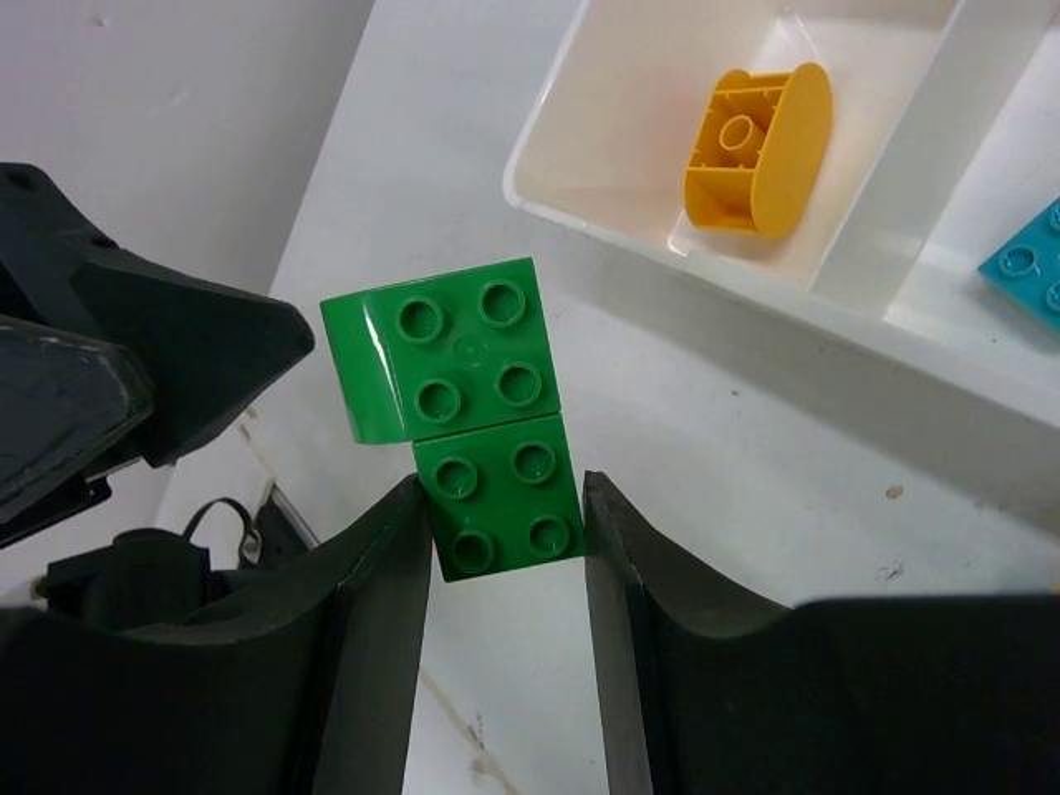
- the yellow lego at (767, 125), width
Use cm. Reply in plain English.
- To fit around the yellow lego at (767, 125), the fingers should spread 4.6 cm.
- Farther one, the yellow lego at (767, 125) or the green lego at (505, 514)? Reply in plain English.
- Comparing how far the yellow lego at (767, 125) and the green lego at (505, 514) are from the camera, the farther is the yellow lego.
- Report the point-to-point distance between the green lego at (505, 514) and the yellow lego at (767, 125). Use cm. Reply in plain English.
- Taking depth into account, the green lego at (505, 514) and the yellow lego at (767, 125) are 18.8 cm apart.
